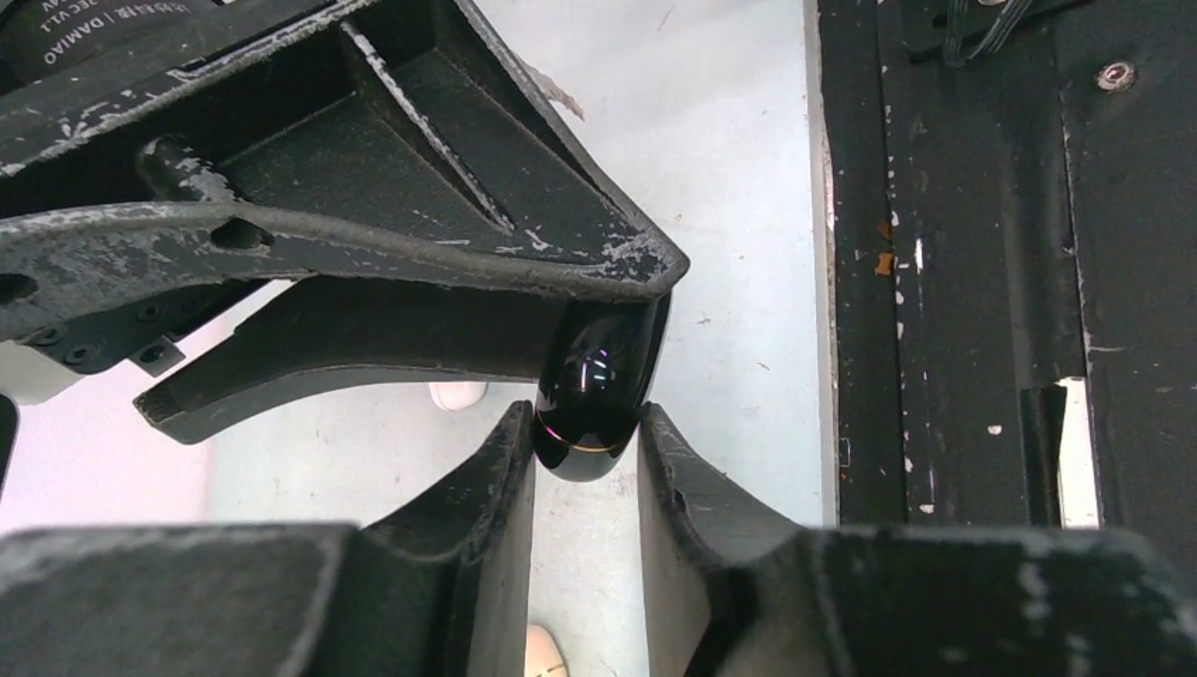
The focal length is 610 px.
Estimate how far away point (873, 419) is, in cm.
25.2
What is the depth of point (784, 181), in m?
0.29
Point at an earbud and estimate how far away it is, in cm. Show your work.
Position in the image: (600, 366)
Opposite edges: (562, 478), (620, 305)
Size in the image = sqrt((620 - 562)**2 + (478 - 305)**2) = 182 px
Real size ~ 3.8 cm
Depth = focal length * real size / size in the image = 610 * 3.8 / 182 = 12.7 cm
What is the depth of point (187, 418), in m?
0.15
